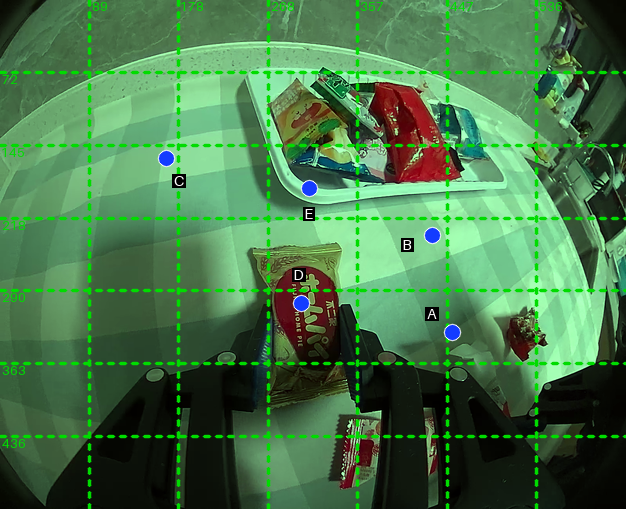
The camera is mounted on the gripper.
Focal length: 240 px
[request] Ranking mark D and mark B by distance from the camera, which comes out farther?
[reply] mark B
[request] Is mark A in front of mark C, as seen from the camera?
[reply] Yes
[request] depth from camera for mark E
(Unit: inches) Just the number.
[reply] 5.3
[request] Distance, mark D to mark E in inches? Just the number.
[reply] 2.5
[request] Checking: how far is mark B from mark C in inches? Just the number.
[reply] 9.0
